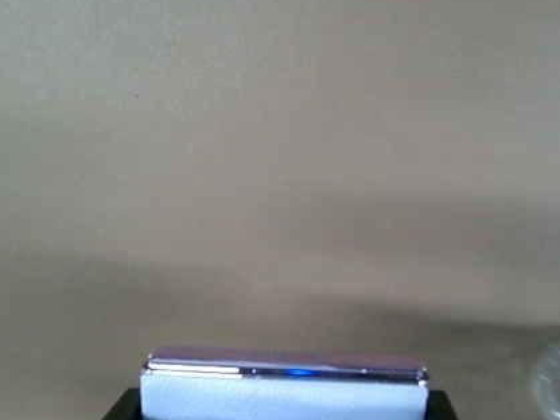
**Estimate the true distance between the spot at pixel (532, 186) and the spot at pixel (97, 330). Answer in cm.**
23.7 cm.

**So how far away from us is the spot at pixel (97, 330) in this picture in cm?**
28.0 cm.

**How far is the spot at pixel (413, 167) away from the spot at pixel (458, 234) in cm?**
4.2 cm.

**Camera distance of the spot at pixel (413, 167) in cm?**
25.5 cm.

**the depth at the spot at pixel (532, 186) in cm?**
25.4 cm.

